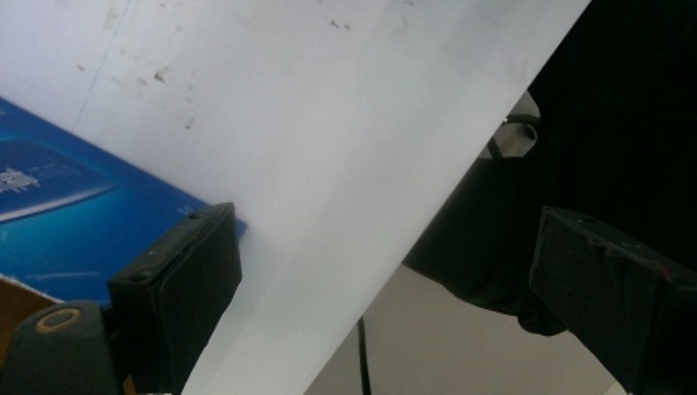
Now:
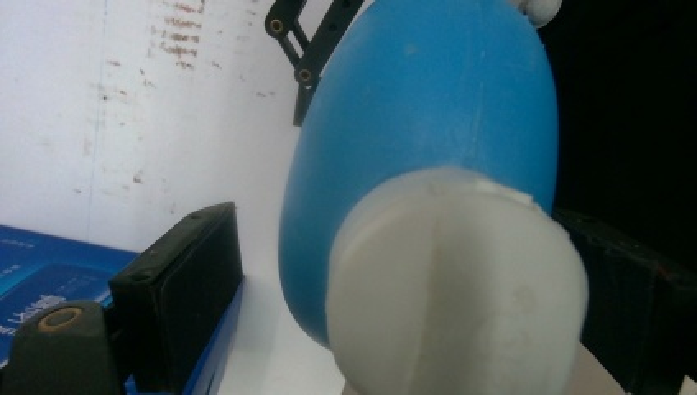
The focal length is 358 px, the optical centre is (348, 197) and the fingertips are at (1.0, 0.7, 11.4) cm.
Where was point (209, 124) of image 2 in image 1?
[266, 38]
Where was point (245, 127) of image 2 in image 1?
[306, 55]
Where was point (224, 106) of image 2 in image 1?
[290, 23]
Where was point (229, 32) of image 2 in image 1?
out of view
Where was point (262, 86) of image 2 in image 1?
[339, 14]
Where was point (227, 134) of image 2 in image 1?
[283, 56]
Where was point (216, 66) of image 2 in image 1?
out of view
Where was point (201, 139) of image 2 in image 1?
[250, 52]
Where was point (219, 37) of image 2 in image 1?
out of view
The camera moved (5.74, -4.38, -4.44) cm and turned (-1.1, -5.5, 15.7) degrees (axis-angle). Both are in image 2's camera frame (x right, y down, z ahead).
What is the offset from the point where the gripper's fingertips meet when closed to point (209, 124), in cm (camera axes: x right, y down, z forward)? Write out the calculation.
Match in image 1: (266, 38)
Lens distortion: small
Corrected for the turn = (266, 38) rotated by (1.1, 5.5, -15.7) degrees = (261, 57)
Parallax in y = 57 − 124 = -67 px
Pixels from centre = 57 − 197 = -140 px
Depth = (focal length × move down − pixels from centre × move ahead) ÷ parallax = (358 × (-4.38) − (-140) × (-4.44)) ÷ (-67) = (-1568.04 − 621.6) ÷ (-67) = -2189.64 ÷ (-67) = 32.7 cm
Right of the camera = (x − centre x) × depth ÷ focal length = (209 − 348) × 32.7 ÷ 358 = -12.7 cm
Down from the camera = (y − centre y) × depth ÷ focal length = (124 − 197) × 32.7 ÷ 358 = -6.7 cm
From the fingertips = (right, down, depth) − fingertips = (-12.7, -6.7, 32.7) − (1.0, 0.7, 11.4) = (-13.7, -7.4, 21.3) cm
Is that point where the fingertips would close? no
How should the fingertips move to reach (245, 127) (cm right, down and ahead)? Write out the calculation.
Match in image 1: (306, 55)
Lens distortion: small
Corrected for the turn = (306, 55) rotated by (1.1, 5.5, -15.7) degrees = (302, 61)
Parallax in y = 61 − 127 = -66 px
Pixels from centre = 61 − 197 = -136 px
Depth = (focal length × move down − pixels from centre × move ahead) ÷ parallax = (358 × (-4.38) − (-136) × (-4.44)) ÷ (-66) = (-1568.04 − 603.84) ÷ (-66) = -2171.88 ÷ (-66) = 32.9 cm
Right of the camera = (x − centre x) × depth ÷ focal length = (245 − 348) × 32.9 ÷ 358 = -9.5 cm
Down from the camera = (y − centre y) × depth ÷ focal length = (127 − 197) × 32.9 ÷ 358 = -6.4 cm
From the fingertips = (right, down, depth) − fingertips = (-9.5, -6.4, 32.9) − (1.0, 0.7, 11.4) = (-10.5, -7.1, 21.5) cm
Is that point where the fingertips would close? no
